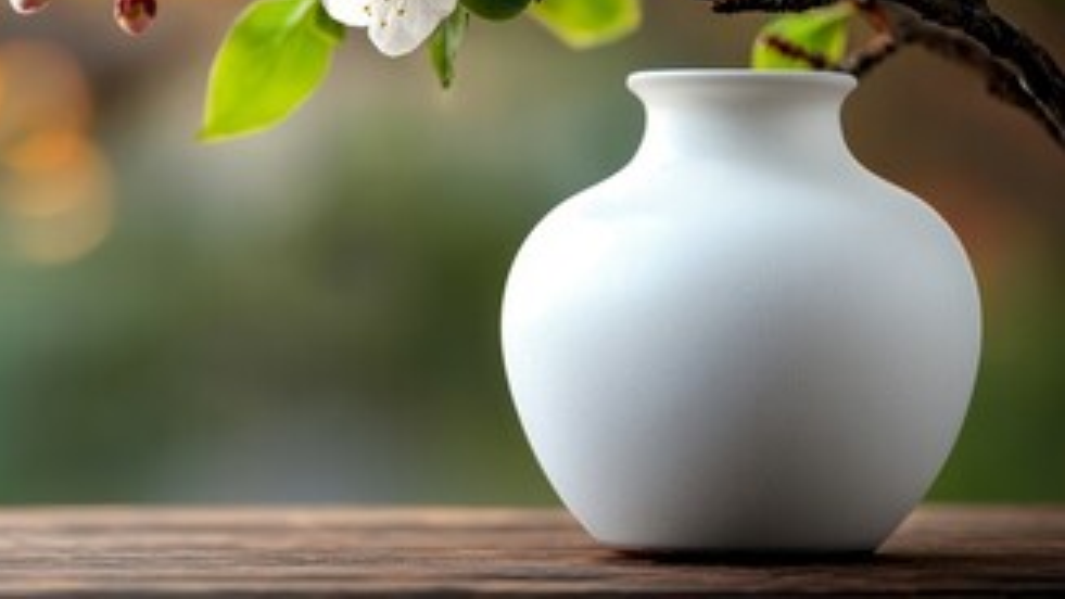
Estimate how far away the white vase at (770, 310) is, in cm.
123.0
